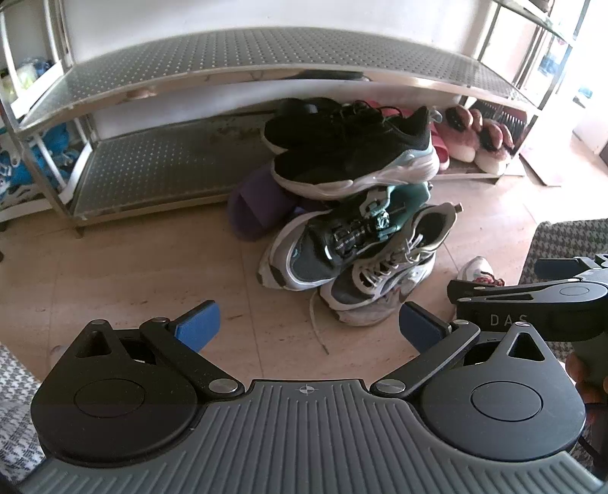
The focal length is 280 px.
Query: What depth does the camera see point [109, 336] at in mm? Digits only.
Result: 72
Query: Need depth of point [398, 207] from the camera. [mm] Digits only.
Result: 408
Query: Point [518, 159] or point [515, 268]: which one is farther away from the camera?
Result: point [518, 159]
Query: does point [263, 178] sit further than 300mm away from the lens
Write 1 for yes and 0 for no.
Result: 1
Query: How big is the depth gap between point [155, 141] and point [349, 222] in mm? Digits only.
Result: 258
